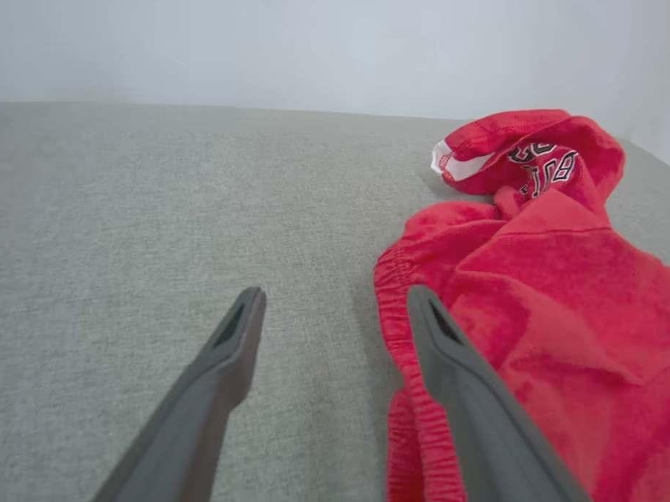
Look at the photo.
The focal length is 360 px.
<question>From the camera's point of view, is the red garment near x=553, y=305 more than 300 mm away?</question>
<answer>no</answer>
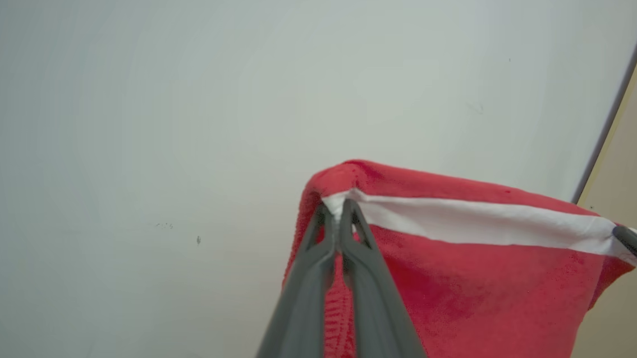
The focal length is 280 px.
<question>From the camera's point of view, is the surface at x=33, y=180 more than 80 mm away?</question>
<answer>yes</answer>
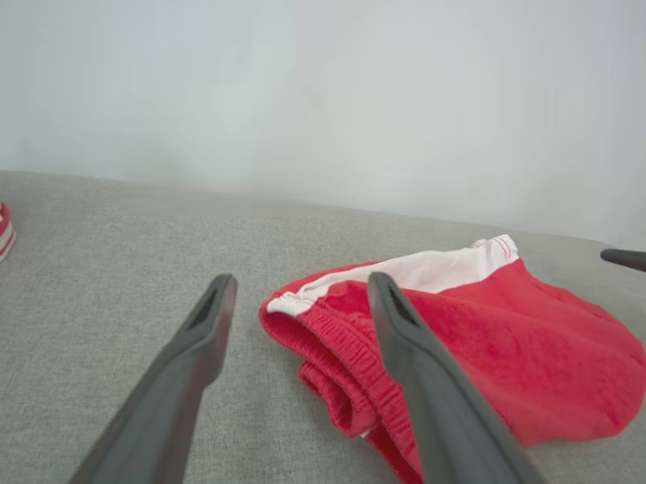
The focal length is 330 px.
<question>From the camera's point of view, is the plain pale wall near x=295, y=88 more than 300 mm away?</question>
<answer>yes</answer>
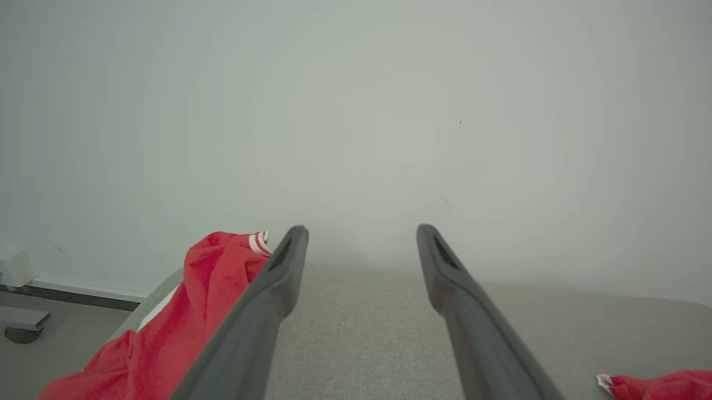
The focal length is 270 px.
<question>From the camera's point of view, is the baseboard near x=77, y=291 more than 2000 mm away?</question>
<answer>no</answer>
